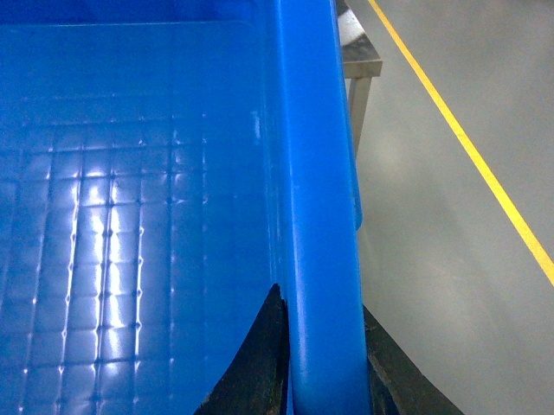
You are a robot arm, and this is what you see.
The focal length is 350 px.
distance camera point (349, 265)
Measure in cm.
7.6 cm.
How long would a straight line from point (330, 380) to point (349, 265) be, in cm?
2.4 cm.
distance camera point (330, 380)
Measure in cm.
7.0 cm.
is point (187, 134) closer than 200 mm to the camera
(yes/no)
No.
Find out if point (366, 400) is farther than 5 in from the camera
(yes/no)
No.
